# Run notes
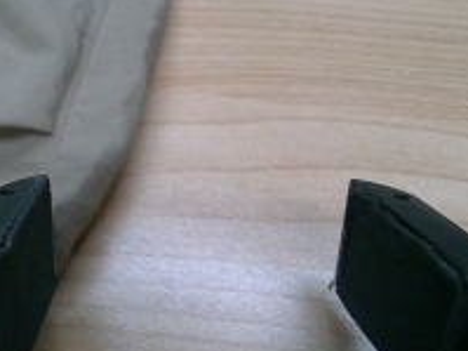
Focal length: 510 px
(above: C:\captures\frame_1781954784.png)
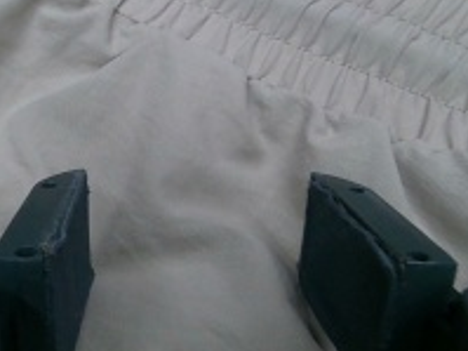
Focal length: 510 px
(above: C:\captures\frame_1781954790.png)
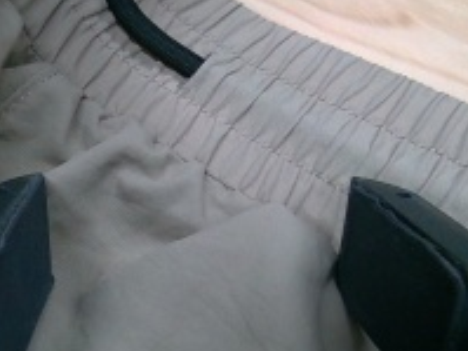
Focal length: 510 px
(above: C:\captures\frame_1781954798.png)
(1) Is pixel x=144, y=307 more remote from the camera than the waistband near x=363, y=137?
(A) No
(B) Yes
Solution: A
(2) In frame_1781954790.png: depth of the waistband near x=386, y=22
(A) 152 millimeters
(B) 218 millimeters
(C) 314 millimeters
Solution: A
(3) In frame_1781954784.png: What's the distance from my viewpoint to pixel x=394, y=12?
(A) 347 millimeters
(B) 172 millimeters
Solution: B
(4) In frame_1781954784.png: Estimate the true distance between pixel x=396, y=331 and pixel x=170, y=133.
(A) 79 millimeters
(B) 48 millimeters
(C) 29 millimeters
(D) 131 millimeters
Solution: A
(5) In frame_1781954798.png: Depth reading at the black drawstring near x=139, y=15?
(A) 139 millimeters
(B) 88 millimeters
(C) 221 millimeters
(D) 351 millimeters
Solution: A
